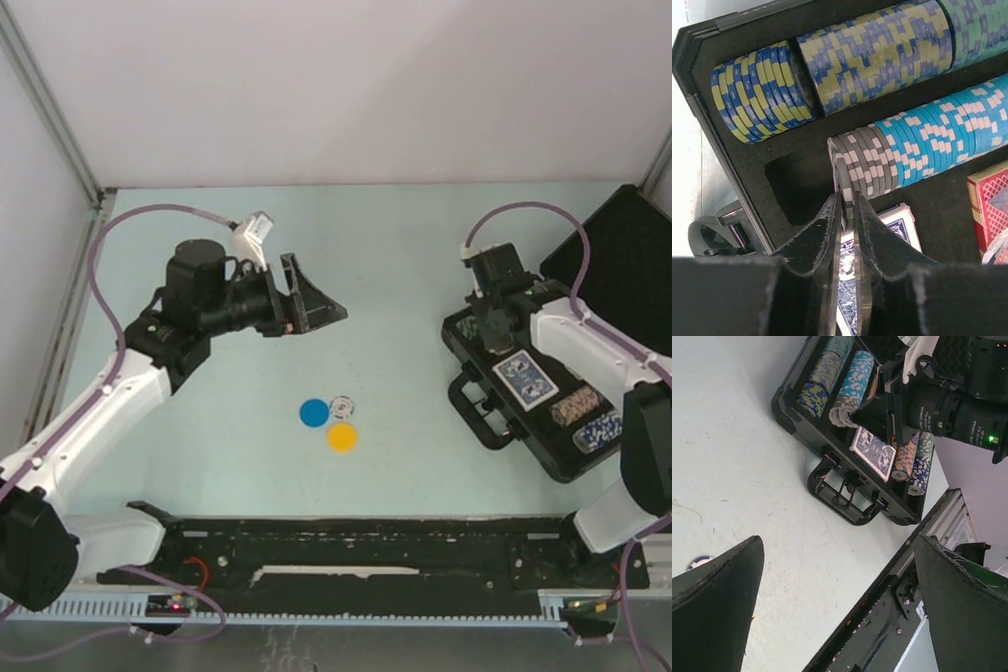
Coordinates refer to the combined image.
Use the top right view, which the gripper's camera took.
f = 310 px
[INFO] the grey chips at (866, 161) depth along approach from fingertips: 16 millimeters
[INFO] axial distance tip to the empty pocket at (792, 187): 18 millimeters
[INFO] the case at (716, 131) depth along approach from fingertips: 24 millimeters
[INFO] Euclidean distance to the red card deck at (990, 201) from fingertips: 92 millimeters
